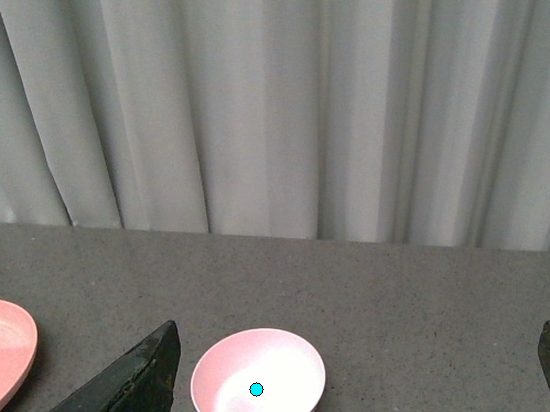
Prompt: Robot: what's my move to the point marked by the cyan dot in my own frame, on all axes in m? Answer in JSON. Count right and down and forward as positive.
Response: {"right_m": -0.069, "down_m": 0.293, "forward_m": 0.232}

